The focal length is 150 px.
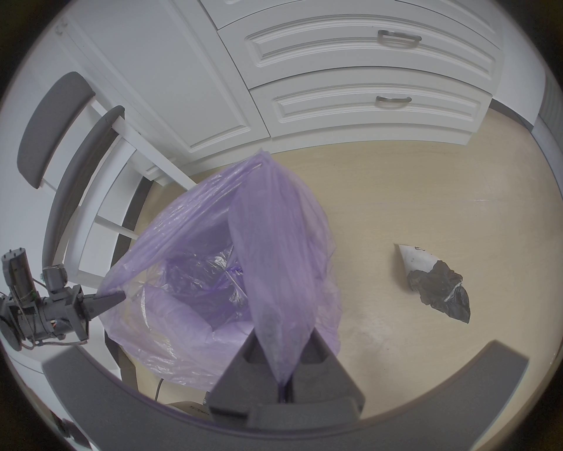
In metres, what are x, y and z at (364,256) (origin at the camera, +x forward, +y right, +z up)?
(0.337, 0.199, -0.073)

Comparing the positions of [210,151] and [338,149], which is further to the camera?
[210,151]

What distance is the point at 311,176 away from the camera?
0.472m

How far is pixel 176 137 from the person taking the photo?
0.467 meters

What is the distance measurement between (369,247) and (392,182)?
217 mm

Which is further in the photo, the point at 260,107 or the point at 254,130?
the point at 254,130

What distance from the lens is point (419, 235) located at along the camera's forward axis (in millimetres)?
305

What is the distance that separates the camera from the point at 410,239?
1.020ft

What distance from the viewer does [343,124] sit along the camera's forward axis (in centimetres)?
40.3

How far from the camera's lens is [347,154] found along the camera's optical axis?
0.462m

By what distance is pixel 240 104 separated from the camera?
36.6 cm

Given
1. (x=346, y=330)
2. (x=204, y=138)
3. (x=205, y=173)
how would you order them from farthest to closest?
(x=205, y=173)
(x=204, y=138)
(x=346, y=330)

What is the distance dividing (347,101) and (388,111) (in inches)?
5.21

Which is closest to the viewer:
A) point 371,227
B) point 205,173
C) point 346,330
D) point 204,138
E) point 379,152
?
point 346,330

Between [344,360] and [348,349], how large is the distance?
27mm

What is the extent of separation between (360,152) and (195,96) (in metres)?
0.557

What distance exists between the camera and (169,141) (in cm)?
47.9

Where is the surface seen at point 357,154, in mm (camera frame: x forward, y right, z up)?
(450, 253, 240)

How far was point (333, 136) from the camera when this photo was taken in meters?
0.467

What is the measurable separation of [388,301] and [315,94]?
1.819 feet

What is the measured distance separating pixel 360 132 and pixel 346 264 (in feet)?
1.419

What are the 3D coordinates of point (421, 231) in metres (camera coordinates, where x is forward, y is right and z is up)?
(0.305, 0.361, -0.014)

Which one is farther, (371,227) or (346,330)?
(371,227)
